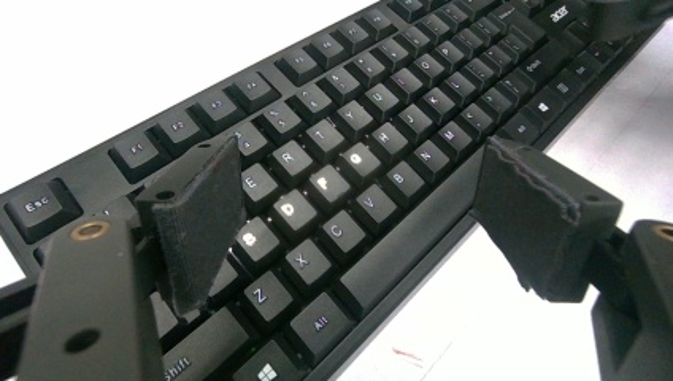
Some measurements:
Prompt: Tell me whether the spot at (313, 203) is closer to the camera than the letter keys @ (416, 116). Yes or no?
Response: Yes.

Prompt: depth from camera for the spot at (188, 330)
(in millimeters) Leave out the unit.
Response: 116

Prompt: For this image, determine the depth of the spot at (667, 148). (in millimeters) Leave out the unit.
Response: 217

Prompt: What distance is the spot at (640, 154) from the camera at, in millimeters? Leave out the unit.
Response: 211

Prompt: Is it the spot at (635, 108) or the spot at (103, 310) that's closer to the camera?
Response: spot at (103, 310)

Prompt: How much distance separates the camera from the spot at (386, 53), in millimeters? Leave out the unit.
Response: 182

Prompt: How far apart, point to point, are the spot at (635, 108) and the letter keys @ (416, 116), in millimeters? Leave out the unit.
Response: 174

